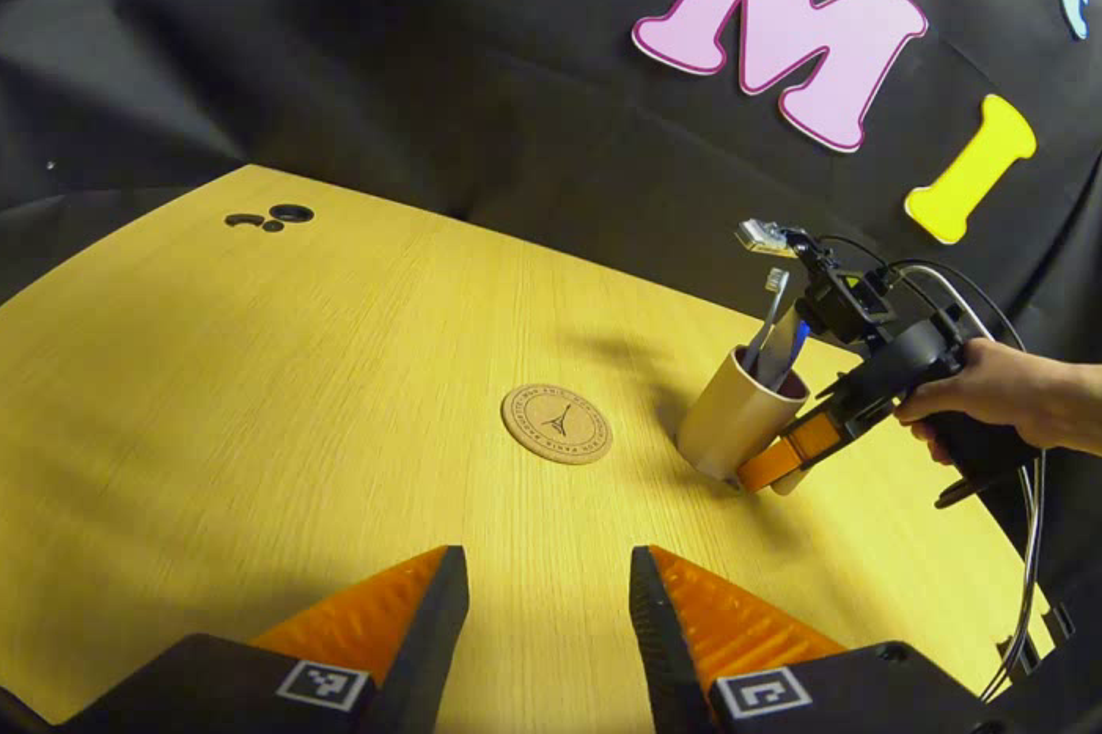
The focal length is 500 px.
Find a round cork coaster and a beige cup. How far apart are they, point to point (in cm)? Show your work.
Round cork coaster: pixel (557, 425), depth: about 39.4 cm
Beige cup: pixel (739, 412), depth: about 38.0 cm
Offset across the image: about 14.6 cm
Depth offset = 39.4 - 38.0 = 1.4 cm
Total distance = sqrt(offset across the image^2 + depth offset^2) = sqrt(14.6^2 + 1.4^2) = 14.7 cm
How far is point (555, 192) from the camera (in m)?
0.64
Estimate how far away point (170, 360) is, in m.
0.28
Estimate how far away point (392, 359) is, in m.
0.39
